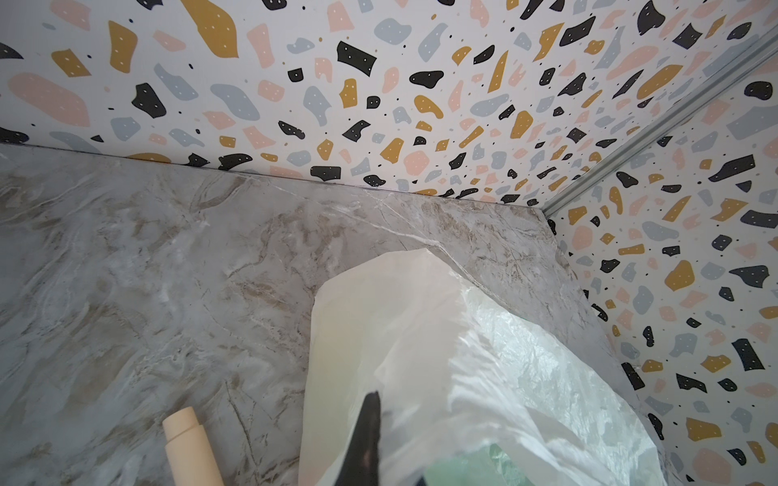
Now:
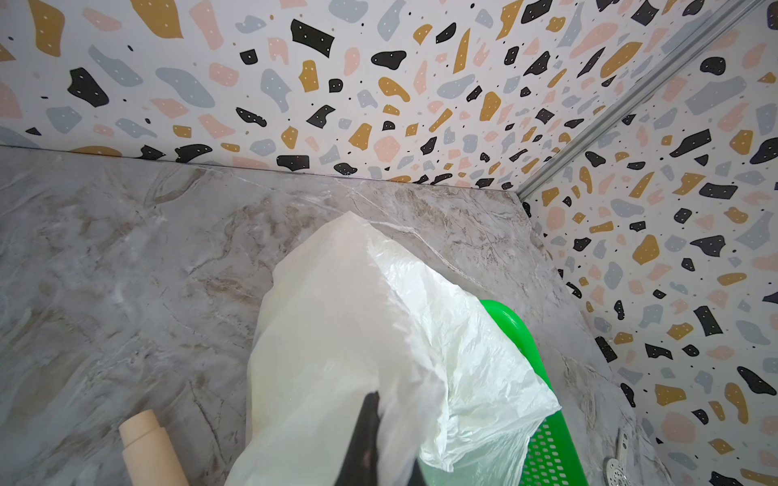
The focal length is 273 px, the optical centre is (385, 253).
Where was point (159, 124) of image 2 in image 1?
[208, 134]
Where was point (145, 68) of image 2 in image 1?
[201, 84]
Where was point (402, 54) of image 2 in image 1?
[440, 73]
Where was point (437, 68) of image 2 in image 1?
[472, 87]
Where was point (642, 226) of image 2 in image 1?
[676, 250]
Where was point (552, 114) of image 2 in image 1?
[584, 134]
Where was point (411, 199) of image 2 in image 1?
[437, 212]
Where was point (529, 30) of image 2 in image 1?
[567, 52]
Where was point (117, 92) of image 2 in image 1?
[174, 105]
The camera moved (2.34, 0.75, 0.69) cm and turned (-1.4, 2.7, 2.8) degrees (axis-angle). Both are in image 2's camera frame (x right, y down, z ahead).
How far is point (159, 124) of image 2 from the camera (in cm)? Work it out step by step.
Match in image 1: (208, 134)
Lens distortion: small
Without the rotation = (208, 134) rotated by (1.4, -2.7, -2.8) degrees = (181, 131)
Parallax in x = 181 - 159 = 22 px
Pixels from centre = 181 - 385 = -204 px
Depth = (focal length * move right - pixels from centre * move ahead) / parallax = (273 * 2.34 - (-204) * 0.69) / 22 = (638.82 - (-140.76)) / 22 = 779.58 / 22 = 35.4 cm
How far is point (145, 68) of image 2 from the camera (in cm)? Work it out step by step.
Match in image 1: (201, 84)
Lens distortion: small, but non-square pixels can throw off triangulation
Depth by eye: about 29.8 cm
